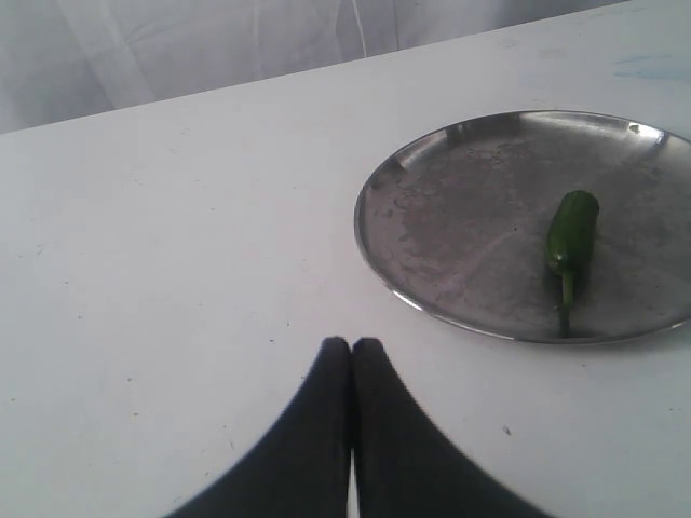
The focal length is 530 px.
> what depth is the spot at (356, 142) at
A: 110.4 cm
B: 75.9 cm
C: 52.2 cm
C: 52.2 cm
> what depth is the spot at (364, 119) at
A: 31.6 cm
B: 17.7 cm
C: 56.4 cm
C: 56.4 cm
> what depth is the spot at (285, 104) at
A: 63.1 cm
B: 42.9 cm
A: 63.1 cm
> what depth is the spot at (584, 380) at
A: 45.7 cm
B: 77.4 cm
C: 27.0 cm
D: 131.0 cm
C: 27.0 cm
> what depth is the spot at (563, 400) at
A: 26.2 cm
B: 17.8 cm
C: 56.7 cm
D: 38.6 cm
A: 26.2 cm
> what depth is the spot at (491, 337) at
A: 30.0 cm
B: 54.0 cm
A: 30.0 cm
